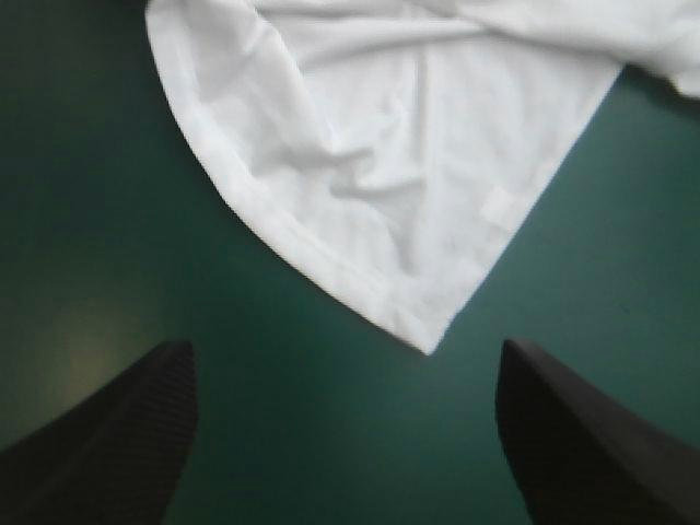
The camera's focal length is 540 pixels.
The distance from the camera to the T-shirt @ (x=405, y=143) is 0.303 metres.
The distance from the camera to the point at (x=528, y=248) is 0.298 metres.
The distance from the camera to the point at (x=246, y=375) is 0.282 metres.
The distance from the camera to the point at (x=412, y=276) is 0.292 metres.
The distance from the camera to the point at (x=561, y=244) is 0.299 metres.
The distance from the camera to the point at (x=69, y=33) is 0.307 metres.
